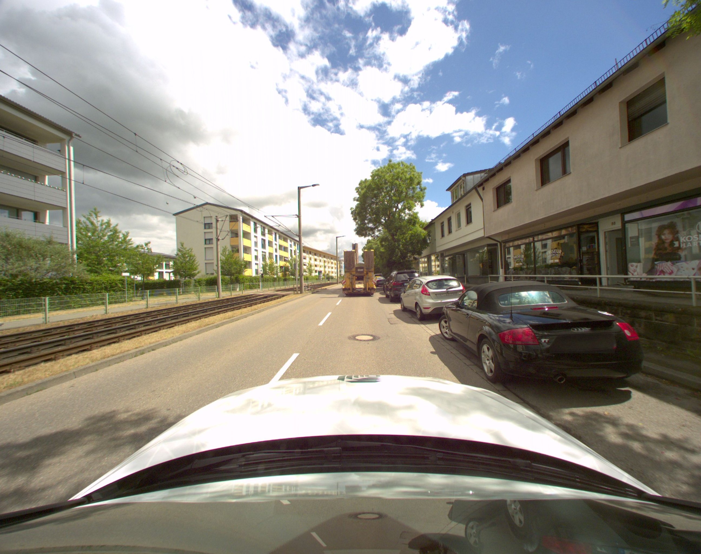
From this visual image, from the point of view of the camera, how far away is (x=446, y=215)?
2269 centimetres

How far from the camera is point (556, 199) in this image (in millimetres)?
9954

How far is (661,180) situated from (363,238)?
25.6 metres

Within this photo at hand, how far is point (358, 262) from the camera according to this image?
3085 centimetres

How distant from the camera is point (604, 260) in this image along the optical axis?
31.3ft

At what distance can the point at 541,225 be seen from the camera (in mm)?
12311

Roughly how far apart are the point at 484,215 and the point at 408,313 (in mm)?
9176

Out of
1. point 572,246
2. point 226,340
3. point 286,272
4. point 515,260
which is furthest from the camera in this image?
point 286,272

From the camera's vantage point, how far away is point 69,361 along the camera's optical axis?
552cm

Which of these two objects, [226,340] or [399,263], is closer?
[226,340]

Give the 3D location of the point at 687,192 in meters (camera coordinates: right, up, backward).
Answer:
(8.10, 1.99, -6.40)

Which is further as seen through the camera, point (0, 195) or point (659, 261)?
point (0, 195)

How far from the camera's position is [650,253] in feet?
26.0

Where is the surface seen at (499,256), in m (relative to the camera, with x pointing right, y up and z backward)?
(8.79, 1.13, -15.99)

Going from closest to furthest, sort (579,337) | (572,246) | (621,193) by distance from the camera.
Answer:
1. (579,337)
2. (621,193)
3. (572,246)

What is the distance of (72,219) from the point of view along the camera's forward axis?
20570mm

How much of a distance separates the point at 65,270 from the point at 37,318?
206 inches

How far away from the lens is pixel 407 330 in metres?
7.42

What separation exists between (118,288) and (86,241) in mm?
10817

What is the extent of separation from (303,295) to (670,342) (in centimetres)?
1864

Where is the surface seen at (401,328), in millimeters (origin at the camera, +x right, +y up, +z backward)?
(1348, -1513, -7631)

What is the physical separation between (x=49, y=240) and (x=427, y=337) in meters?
27.4
